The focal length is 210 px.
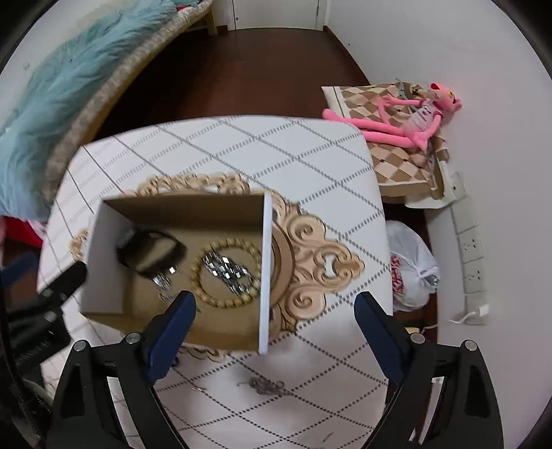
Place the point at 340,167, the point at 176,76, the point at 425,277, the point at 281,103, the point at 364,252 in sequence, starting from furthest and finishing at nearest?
1. the point at 176,76
2. the point at 281,103
3. the point at 425,277
4. the point at 340,167
5. the point at 364,252

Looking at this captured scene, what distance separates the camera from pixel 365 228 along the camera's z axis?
23.0 cm

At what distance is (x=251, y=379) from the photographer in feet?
0.590

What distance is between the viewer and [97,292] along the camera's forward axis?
0.506 feet

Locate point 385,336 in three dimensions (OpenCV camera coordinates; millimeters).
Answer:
(45, 42, 72)

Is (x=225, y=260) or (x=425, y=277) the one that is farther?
(x=425, y=277)

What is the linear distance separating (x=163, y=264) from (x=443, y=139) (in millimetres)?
781

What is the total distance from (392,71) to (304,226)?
990 mm

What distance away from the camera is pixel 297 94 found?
3.080 ft

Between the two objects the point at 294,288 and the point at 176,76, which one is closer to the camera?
the point at 294,288

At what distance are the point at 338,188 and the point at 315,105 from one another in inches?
35.62

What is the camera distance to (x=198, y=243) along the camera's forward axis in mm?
220

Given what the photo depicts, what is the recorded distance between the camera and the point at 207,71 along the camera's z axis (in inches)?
40.47

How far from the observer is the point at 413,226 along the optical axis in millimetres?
643

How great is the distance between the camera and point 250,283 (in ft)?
0.670

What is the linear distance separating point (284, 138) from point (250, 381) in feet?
0.972

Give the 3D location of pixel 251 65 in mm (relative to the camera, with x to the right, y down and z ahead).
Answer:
(-146, -1085, 1042)

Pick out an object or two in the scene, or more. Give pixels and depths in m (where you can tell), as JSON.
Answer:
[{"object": "open cardboard box", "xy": [266, 269], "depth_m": 0.145}, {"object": "power strip", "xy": [473, 256]}, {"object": "thin silver chain", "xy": [162, 280]}, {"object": "table", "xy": [311, 166], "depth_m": 0.255}, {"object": "plastic bag", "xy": [411, 266], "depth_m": 0.485}, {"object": "wooden bead bracelet", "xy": [196, 274]}]
